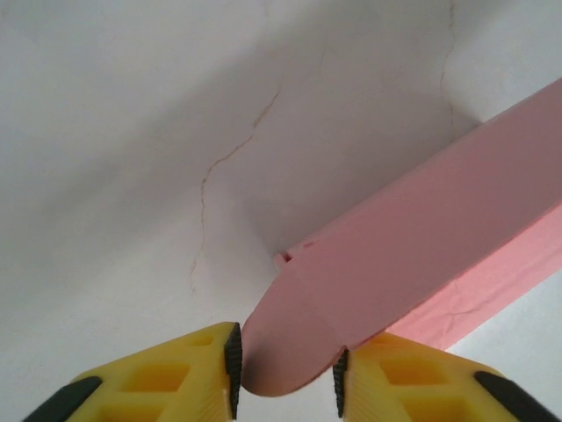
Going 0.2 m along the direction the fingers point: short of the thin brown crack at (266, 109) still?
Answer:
No.
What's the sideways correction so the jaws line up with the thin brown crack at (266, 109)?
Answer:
1.1 cm left.
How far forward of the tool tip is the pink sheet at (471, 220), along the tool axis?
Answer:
0.6 cm.
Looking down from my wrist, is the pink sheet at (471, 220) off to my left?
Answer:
No.
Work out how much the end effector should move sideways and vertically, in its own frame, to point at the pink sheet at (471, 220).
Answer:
4.5 cm right, then 3.3 cm up.
